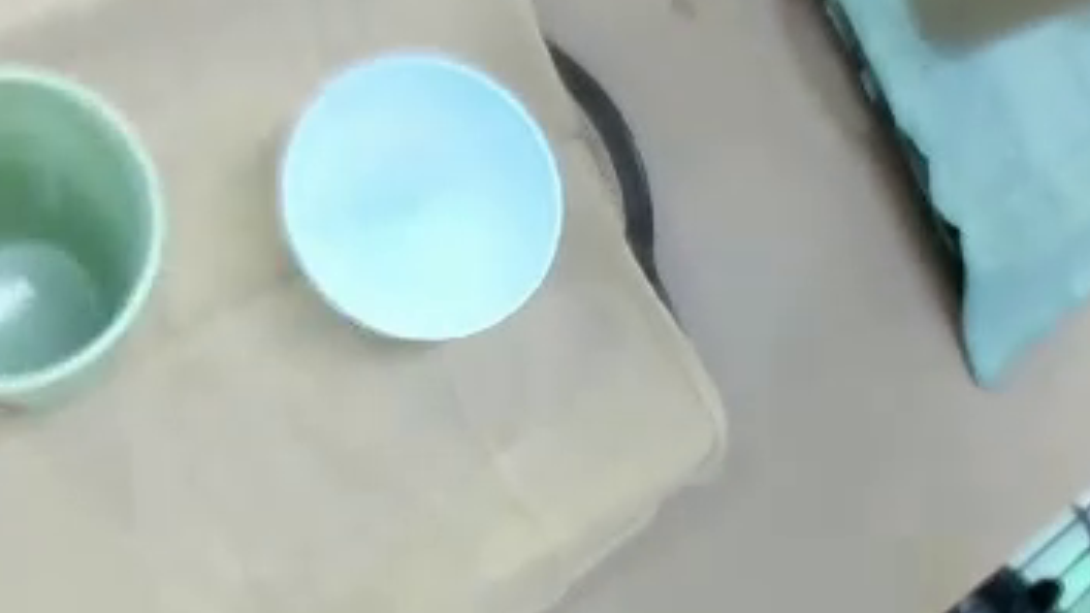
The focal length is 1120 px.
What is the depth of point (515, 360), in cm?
48.7
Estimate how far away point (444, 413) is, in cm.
47.2
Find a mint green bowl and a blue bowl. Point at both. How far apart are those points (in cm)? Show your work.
Mint green bowl: at (4, 215), depth ≈ 37.0 cm
Blue bowl: at (419, 184), depth ≈ 42.6 cm
Gap in the image plane ≈ 14.8 cm
Depth gap = 42.6 − 37.0 = 5.6 cm
Total distance = √(gap in the image plane² + depth gap²) = √(14.8² + 5.6²) = 15.8 cm
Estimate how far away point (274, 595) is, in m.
0.432
